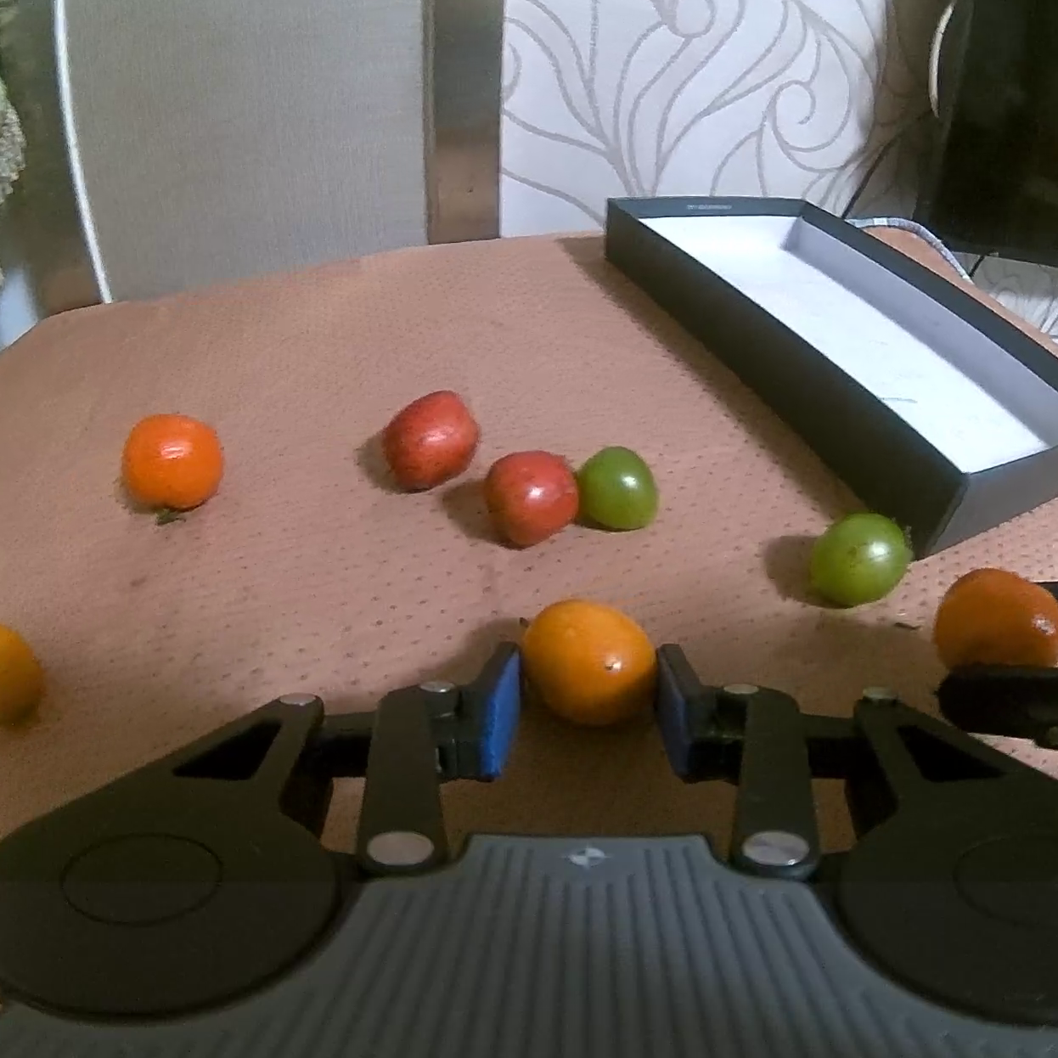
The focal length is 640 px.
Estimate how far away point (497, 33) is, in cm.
35.6
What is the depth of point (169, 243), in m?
0.378
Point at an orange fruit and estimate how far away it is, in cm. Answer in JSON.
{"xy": [588, 659], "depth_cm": 14.1}
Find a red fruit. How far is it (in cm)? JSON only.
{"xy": [432, 436], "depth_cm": 21.4}
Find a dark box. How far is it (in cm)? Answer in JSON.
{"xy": [923, 398], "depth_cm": 30.6}
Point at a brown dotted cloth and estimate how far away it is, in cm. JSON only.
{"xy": [310, 578], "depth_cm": 19.4}
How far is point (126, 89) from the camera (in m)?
0.280
